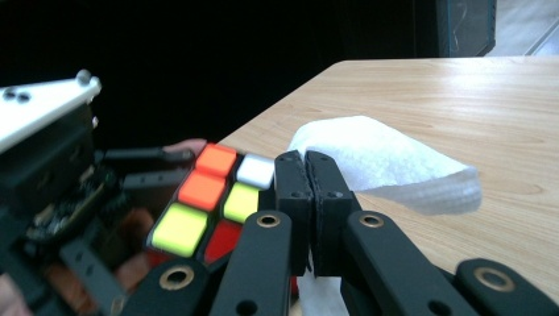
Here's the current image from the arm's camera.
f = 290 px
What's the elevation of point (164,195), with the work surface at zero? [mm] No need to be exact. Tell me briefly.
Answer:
It's 124 mm up.
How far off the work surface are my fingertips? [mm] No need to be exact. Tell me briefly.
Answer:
I'd estimate 138 mm.
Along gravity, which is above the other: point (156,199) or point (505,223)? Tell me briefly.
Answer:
Point (156,199) is higher.
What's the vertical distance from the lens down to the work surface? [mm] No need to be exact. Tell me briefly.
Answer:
It's 204 mm up.
